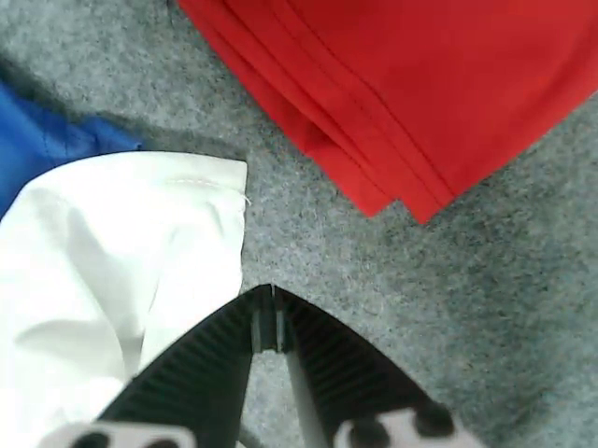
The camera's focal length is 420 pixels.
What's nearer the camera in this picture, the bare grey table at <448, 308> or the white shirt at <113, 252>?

white shirt

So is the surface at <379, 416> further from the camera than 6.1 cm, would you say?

yes

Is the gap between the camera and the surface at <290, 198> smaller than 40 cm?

yes

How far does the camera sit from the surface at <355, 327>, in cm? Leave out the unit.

20.3

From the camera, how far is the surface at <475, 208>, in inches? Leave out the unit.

7.1

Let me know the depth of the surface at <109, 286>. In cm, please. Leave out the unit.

16.7

